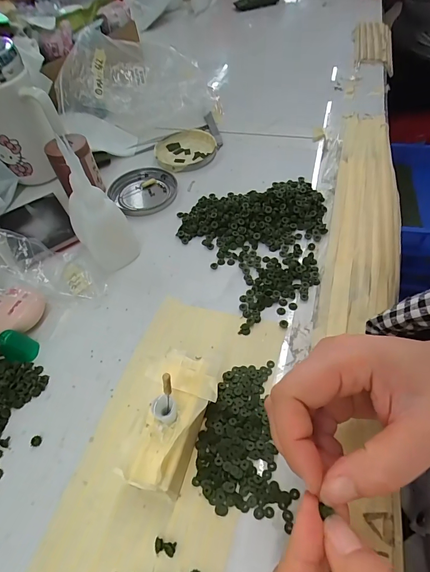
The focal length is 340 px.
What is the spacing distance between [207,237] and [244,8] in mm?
801

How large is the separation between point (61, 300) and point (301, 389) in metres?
0.229

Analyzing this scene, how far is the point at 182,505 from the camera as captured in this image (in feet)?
0.691

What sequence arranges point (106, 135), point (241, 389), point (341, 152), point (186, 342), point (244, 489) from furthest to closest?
point (106, 135) → point (341, 152) → point (186, 342) → point (241, 389) → point (244, 489)

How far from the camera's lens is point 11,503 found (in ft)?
0.720

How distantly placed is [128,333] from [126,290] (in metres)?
0.043

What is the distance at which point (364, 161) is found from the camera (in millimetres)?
400

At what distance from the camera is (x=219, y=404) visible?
241 millimetres

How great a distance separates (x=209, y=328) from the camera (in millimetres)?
286

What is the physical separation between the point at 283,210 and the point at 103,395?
240mm

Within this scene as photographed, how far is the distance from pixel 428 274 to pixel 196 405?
0.872 metres

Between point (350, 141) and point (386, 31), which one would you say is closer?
point (350, 141)

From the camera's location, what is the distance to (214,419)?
0.236m

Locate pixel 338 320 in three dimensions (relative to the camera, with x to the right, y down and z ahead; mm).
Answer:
(99, 28, 277)

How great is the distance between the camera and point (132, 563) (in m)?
0.195

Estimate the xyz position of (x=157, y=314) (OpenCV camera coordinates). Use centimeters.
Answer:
(-5.0, 2.5, 30.0)

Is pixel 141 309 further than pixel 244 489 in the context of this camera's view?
Yes

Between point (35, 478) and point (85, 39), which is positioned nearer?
point (35, 478)

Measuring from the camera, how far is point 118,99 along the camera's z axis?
0.469 metres

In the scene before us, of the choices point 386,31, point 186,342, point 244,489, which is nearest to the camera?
point 244,489

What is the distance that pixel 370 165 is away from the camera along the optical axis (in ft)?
1.300

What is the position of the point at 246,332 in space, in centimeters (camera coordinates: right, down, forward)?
(2.6, 3.8, 27.9)

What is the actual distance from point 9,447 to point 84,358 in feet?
0.249
